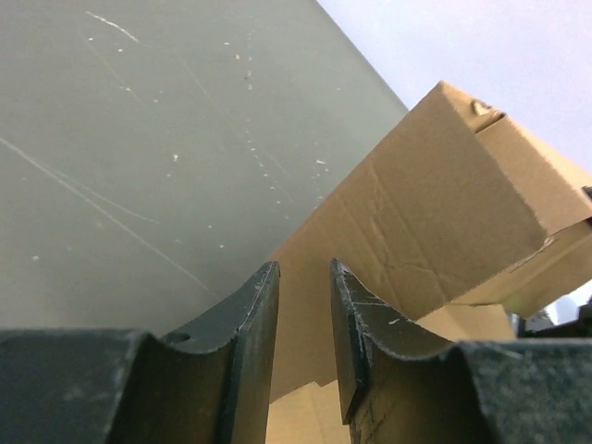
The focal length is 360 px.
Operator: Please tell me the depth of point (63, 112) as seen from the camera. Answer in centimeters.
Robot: Depth: 23.3 centimeters.
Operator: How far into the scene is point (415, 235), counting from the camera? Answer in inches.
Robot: Looks like 5.0 inches.
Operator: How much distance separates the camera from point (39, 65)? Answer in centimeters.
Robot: Point (39, 65) sits about 23.9 centimeters away.
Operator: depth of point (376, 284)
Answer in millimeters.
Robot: Somewhere near 142 millimeters.
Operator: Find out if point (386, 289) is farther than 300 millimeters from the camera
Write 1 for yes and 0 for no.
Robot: 0
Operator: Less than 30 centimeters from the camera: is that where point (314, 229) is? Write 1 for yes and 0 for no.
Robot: 1
